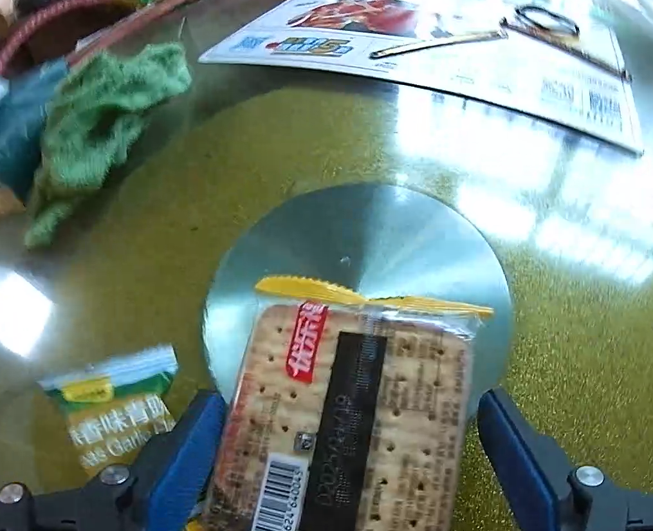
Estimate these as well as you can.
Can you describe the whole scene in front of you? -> You are looking down at a glossy, greenish-gold tabletop with a round silver disc in the middle and a clear packet of crackers between your blue and black fingers. A small green and yellow snack packet lies to the left, with a crumpled green cloth further back. A printed sheet with metal tools on it lies at the top right, and bright light reflects off the table.
From where the camera sits, does the yellow-edged cracker pack @ (347, 436) lie nearer than the silver disc @ (404, 230)? True or false? -> True.
Report the point-to-point distance between the flyer @ (437, 55) and the spot at (585, 384). Answer in a sentence. -> The distance is about 8.3 inches.
Find the distance between the garlic snack packet @ (118, 407) and the spot at (263, 42). Tell me briefly. -> About 10.6 inches, straight-line.
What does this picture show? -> A clear packet of crackers sits between two blue and black gripper fingers, above a shiny table with a silver disc, a small snack packet, a green cloth and a printed sheet on it.
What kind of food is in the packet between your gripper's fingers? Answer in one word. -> Crackers
